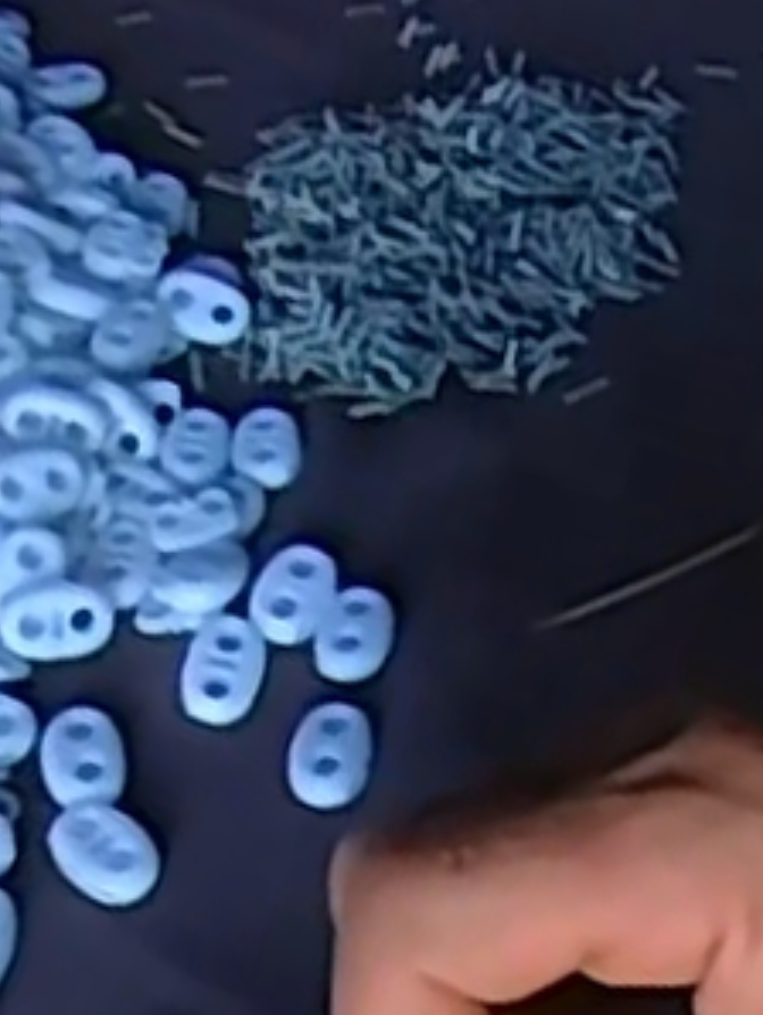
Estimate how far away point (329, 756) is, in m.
0.405
